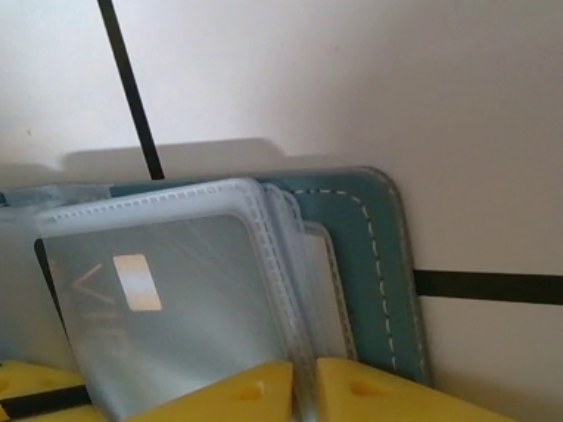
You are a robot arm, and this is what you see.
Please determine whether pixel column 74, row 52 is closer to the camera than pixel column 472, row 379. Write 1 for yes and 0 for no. 0
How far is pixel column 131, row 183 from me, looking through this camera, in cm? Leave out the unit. 11.3
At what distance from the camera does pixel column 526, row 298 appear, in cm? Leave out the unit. 7.3
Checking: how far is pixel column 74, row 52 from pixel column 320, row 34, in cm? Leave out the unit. 5.7
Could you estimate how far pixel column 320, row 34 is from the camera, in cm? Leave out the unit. 7.7
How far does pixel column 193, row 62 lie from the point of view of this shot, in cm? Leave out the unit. 9.3
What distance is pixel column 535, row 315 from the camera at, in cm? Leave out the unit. 7.3
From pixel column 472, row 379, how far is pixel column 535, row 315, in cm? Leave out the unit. 1.5
